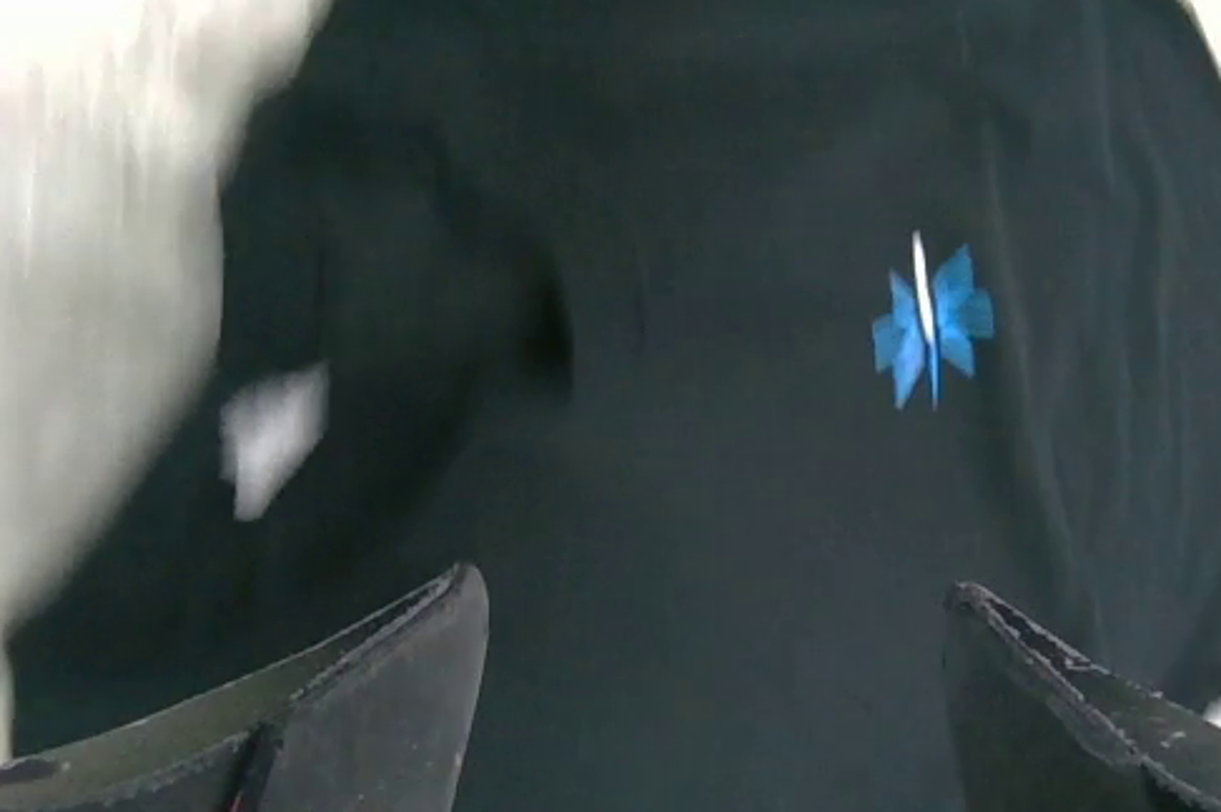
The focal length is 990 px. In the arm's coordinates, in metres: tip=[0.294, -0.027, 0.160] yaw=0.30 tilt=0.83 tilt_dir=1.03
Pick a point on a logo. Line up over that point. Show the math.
Logo: pixel (931, 327)
Spot straight below the gripper: (392, 400)
Gap right in the image: about 0.204 m
Gap up in the image: about -0.007 m (as if seen from straight overhead; perspective puts the point's pixel above the landing spot)
Image right, in the arm's axes = (cos(yaw), sin(yaw)) = (cos(0.30), sin(0.30)) = (0.955, 0.296)
Image up, in the arm's axes = (-sin(yaw), cos(yaw)) = (-0.296, 0.955)
Move = gap right * image right + gap up * image up = 0.204 * (0.955, 0.296) + (-0.007) * (-0.296, 0.955) = (0.197, 0.054) m
Goal = tip + move = (0.294, -0.027) + (0.197, 0.054) = (0.491, 0.027) m
Length of the move = sqrt(0.197^2 + 0.054^2) = 0.204 m
Lined up before the move (within 0.02 m)? 0.204 >= 0.02, so no
